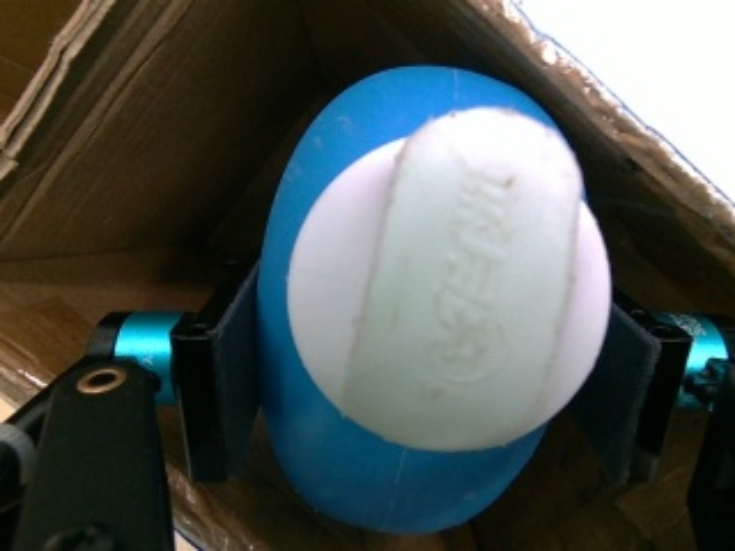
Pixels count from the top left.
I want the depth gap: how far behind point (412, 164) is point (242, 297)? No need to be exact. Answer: 25 mm
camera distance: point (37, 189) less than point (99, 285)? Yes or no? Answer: Yes
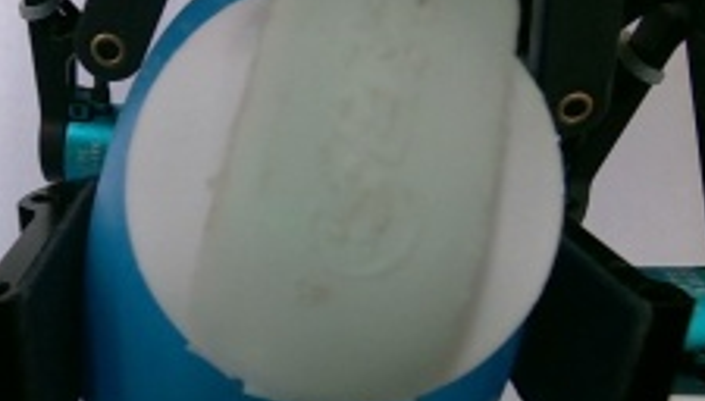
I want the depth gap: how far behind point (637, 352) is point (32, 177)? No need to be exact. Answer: 185 mm
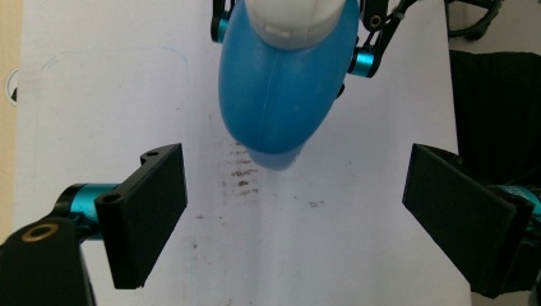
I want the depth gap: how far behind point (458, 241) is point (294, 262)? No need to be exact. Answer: 220 mm
